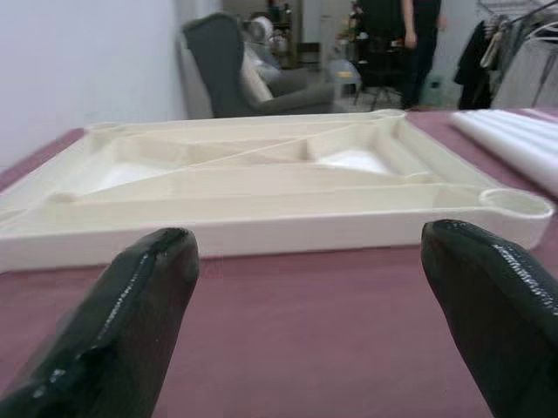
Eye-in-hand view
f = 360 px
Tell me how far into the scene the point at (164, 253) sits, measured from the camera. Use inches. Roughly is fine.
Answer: 3 in.
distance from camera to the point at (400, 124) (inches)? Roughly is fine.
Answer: 20 in.
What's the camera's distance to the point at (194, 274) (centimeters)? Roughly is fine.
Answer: 10 cm.
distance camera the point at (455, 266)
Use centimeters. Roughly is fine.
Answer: 8 cm.
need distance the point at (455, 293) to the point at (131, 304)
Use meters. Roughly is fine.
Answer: 0.07 m.
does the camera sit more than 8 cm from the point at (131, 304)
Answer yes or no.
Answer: No.
